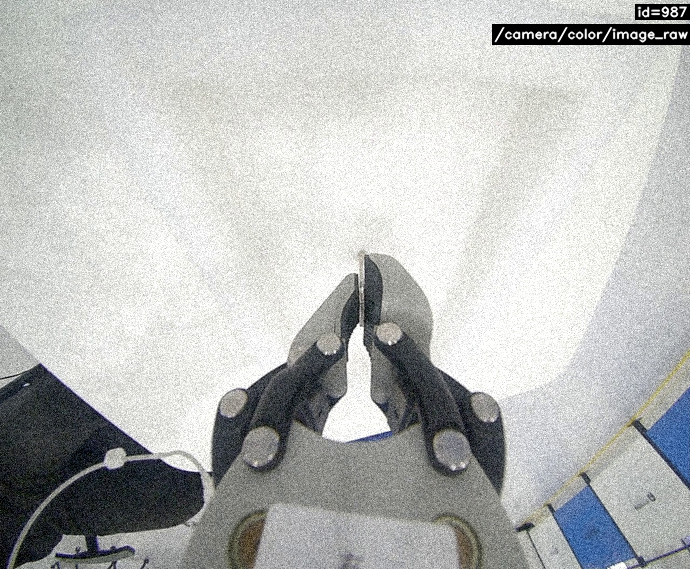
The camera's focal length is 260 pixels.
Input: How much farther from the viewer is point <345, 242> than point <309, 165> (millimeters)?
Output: Approximately 33 mm
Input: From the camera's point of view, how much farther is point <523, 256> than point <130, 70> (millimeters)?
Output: Approximately 111 mm
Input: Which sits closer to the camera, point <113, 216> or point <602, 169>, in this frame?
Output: Point <113, 216>
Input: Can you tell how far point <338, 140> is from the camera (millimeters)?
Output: Approximately 157 mm
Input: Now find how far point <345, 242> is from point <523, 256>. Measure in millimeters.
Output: Approximately 161 mm
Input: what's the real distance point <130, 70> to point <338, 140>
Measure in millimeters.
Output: Approximately 117 mm
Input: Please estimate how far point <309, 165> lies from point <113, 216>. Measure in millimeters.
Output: Approximately 134 mm
